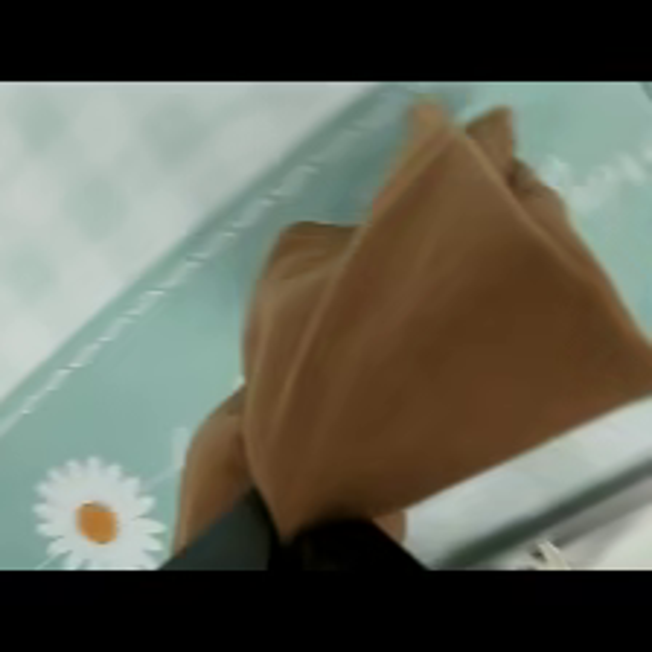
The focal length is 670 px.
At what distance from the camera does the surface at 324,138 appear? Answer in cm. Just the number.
45.6

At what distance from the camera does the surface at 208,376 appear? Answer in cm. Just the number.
52.1

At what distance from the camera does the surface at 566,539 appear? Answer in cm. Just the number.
48.4

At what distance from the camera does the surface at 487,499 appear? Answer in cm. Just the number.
49.0

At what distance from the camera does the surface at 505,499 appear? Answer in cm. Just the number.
48.8

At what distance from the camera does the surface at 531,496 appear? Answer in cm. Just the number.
48.3

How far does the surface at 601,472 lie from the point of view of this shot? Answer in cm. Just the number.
46.6

